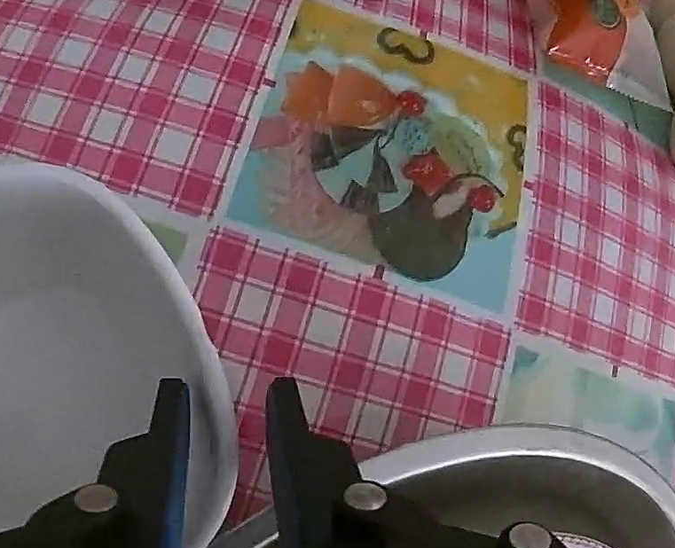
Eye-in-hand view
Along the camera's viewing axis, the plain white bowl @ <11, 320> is 0.152 m out.
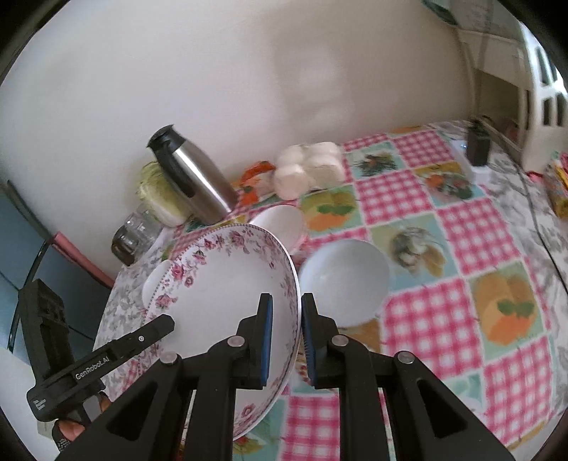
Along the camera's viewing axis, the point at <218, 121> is 0.515 m out.
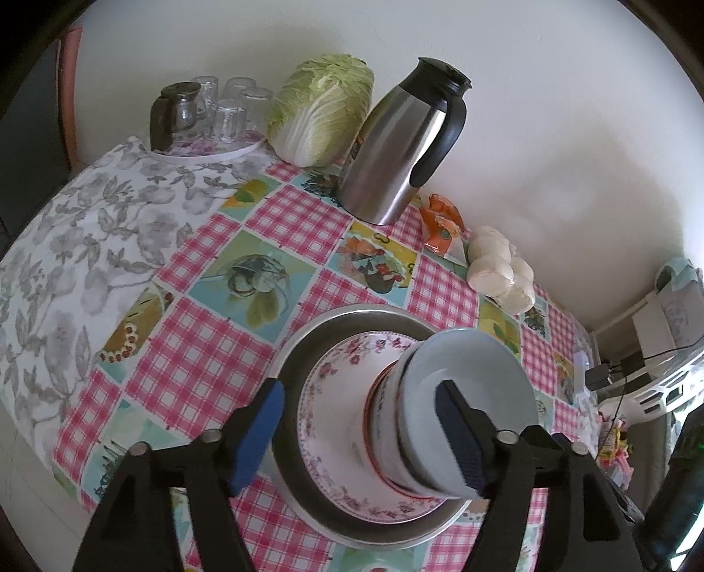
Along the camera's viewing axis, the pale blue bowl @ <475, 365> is 0.178 m out.
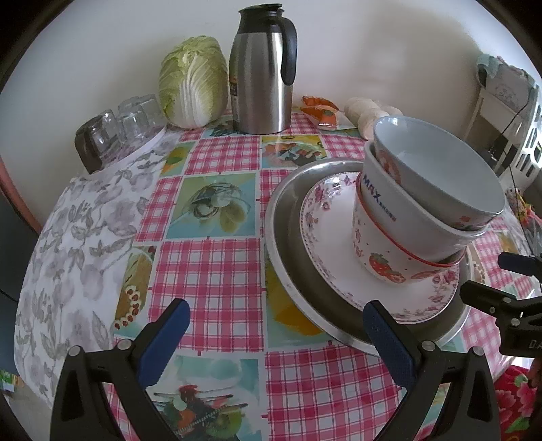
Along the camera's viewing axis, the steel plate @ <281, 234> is 0.166 m out.
